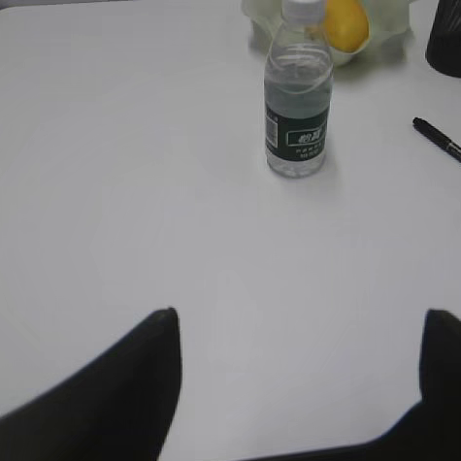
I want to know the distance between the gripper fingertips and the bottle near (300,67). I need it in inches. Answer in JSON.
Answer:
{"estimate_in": 11.7}
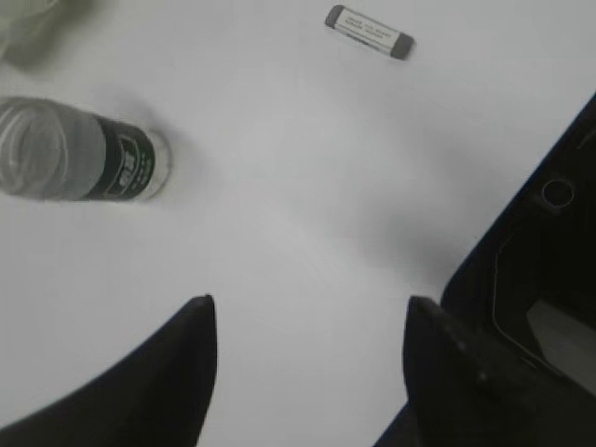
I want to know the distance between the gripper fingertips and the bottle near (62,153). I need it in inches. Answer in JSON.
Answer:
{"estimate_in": 8.0}
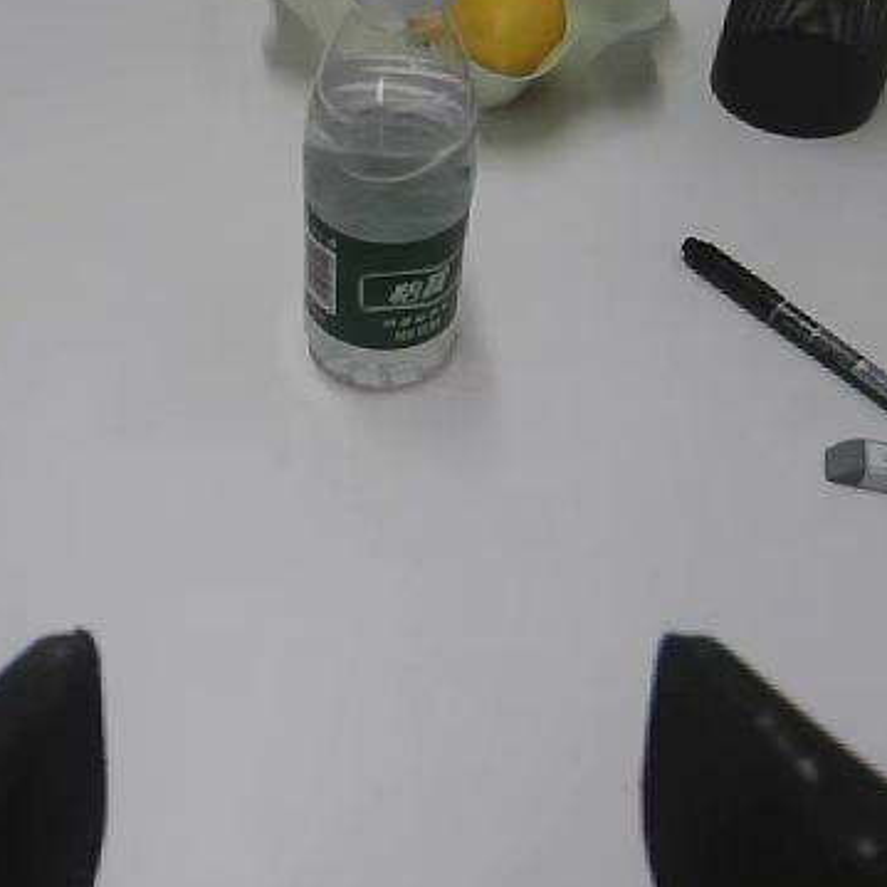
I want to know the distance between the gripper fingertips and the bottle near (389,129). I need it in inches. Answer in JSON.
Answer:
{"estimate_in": 11.1}
